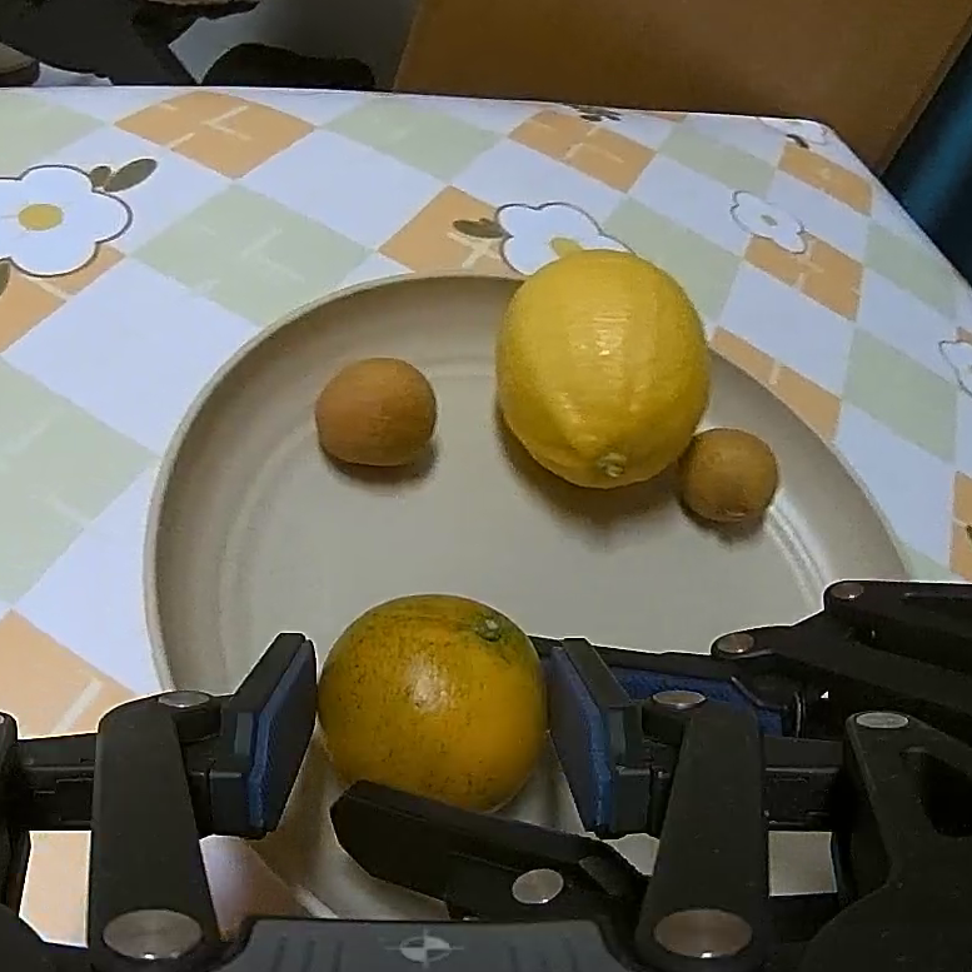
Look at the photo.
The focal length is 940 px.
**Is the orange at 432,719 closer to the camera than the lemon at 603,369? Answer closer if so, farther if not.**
Closer.

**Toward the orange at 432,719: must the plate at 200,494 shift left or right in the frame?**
Right.

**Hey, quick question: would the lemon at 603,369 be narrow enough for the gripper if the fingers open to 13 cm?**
Yes.

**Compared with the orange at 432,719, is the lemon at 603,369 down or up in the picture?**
Up.

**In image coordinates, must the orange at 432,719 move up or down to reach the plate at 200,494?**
Up.

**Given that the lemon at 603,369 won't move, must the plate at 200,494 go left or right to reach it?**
Right.

